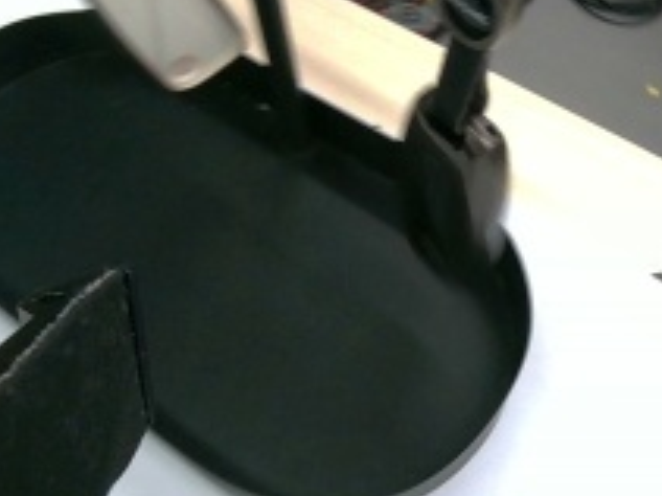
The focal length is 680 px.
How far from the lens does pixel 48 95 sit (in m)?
0.361

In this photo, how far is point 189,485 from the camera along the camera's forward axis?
0.255 metres

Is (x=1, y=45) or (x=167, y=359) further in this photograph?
(x=1, y=45)

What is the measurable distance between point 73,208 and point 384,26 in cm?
20.2

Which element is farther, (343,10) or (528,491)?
(343,10)

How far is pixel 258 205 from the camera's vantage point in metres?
0.318

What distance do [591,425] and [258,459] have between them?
0.422ft

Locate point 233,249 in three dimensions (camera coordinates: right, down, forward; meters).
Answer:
(-0.042, 0.001, 0.307)

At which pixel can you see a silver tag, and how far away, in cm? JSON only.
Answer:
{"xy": [161, 7], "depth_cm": 25.4}

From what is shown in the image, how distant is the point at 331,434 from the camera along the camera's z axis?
260mm

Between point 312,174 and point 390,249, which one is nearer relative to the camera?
point 390,249

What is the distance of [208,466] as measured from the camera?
0.808ft

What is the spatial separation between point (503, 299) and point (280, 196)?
11.3 cm

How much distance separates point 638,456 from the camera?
0.816 ft

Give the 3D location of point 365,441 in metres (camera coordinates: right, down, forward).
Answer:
(0.014, 0.073, 0.258)

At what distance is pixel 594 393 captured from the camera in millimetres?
263

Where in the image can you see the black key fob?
[456,180]

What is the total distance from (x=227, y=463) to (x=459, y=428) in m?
0.088

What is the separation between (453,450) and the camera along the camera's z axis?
0.823ft
